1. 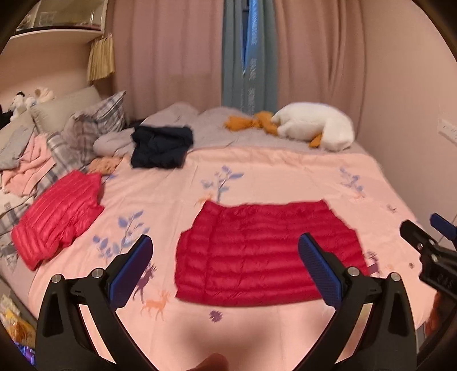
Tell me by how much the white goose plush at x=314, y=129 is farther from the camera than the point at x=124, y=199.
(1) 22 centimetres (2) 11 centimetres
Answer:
1
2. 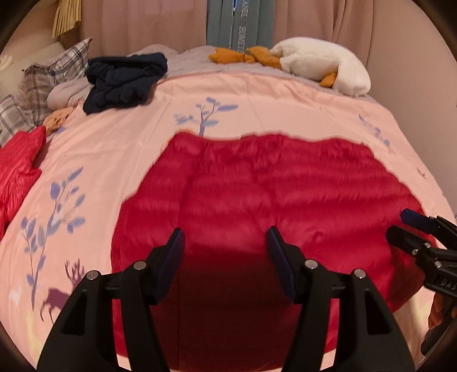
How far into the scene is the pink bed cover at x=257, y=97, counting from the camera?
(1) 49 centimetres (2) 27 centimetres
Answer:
1
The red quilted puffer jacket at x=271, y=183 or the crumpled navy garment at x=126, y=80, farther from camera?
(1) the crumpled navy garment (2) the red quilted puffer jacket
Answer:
1
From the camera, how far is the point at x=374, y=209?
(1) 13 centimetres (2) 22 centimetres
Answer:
1
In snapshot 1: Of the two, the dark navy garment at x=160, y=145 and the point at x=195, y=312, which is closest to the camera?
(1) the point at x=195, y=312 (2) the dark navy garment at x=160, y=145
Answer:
1
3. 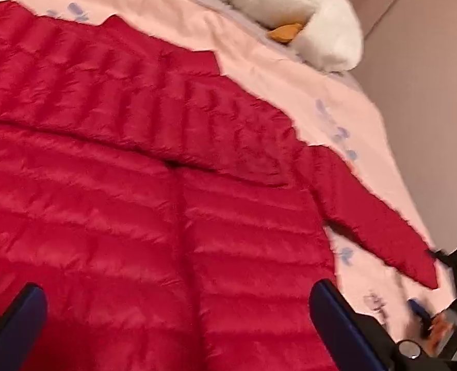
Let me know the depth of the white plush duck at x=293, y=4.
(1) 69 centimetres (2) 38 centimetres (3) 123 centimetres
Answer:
1
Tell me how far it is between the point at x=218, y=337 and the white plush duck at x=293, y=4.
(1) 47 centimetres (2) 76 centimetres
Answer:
2
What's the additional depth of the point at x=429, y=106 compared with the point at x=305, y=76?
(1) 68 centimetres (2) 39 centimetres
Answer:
2
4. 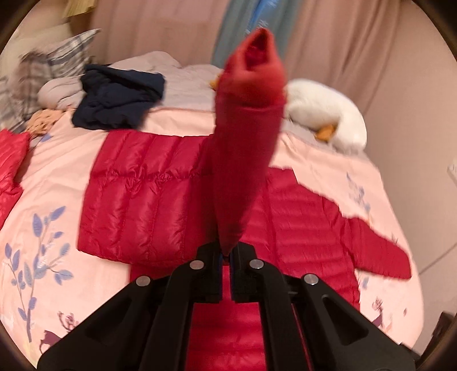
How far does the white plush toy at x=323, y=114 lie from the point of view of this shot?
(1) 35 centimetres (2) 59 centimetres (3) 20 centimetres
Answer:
2
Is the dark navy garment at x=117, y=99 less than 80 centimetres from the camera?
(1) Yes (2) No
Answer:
1
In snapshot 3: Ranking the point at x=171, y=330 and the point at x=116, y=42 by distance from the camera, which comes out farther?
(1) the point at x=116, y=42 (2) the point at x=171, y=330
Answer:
1
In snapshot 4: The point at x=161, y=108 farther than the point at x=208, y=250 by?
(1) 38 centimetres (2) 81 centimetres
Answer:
1
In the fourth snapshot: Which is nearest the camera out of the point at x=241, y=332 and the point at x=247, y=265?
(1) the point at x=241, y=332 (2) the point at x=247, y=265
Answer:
2
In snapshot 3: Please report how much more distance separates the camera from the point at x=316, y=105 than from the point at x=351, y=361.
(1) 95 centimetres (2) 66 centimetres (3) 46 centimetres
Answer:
2
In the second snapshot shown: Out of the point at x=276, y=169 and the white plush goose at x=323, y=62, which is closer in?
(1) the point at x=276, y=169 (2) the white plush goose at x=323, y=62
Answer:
1
